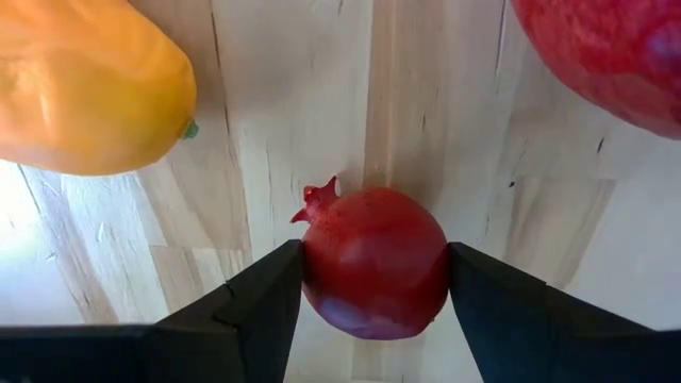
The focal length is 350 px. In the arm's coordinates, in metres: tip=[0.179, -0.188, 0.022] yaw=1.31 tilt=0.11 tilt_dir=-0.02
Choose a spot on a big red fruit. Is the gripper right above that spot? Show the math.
Big red fruit: at (607, 53)
Spot straight below the gripper: (375, 254)
Error right in the image ≈ 0.029 m
Error up in the image ≈ 0.062 m
Image right, in the arm's axes = (cos(yaw), sin(yaw)) = (cos(1.31), sin(1.31)) = (0.258, 0.966)
Image up, in the arm's axes = (-sin(yaw), cos(yaw)) = (-0.966, 0.258)
Move = error right × image right + error up × image up = 0.029 × (0.258, 0.966) + 0.062 × (-0.966, 0.258) = (-0.052, 0.044) m
Target = tip + move = (0.179, -0.188) + (-0.052, 0.044) = (0.127, -0.144) m
Length of the move = √((-0.052)² + 0.044²) = 0.068 m
Lined up (within 0.02 m)? 0.068 ≥ 0.02, so no
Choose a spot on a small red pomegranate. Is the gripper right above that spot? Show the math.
Small red pomegranate: at (374, 263)
Spot straight below the gripper: (375, 254)
Error right in the image ≈ -0.002 m
Error up in the image ≈ 0.007 m (measured in the arm's xy plane; from this camera angle, the point appears below the landing spot)
Image right, in the arm's axes = (cos(yaw), sin(yaw)) = (cos(1.31), sin(1.31)) = (0.258, 0.966)
Image up, in the arm's axes = (-sin(yaw), cos(yaw)) = (-0.966, 0.258)
Move = error right × image right + error up × image up = -0.002 × (0.258, 0.966) + 0.007 × (-0.966, 0.258) = (-0.007, 0.000) m
Target = tip + move = (0.179, -0.188) + (-0.007, 0.000) = (0.172, -0.188) m
Length of the move = √((-0.007)² + 0.000²) = 0.007 m
Lined up (within 0.02 m)? 0.007 < 0.02, so yes
